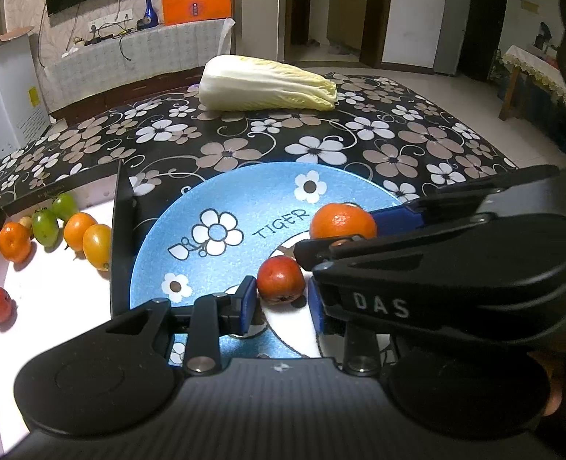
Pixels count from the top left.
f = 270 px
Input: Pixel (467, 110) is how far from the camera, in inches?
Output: 69.1 in
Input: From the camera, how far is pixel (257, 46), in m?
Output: 1.732 m
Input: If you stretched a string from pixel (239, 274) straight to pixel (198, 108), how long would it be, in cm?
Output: 31.9 cm
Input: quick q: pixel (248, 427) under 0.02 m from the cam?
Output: nope
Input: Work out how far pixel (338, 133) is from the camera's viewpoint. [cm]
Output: 33.7 cm
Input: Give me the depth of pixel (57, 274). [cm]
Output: 17.7 cm
